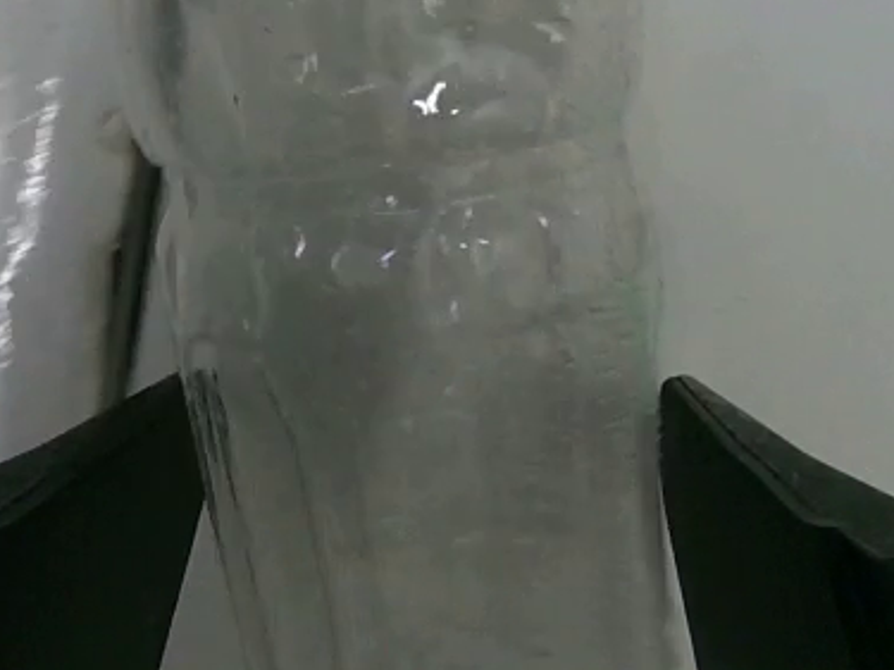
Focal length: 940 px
measured depth of the bottle at (385, 17) (cm): 13.5
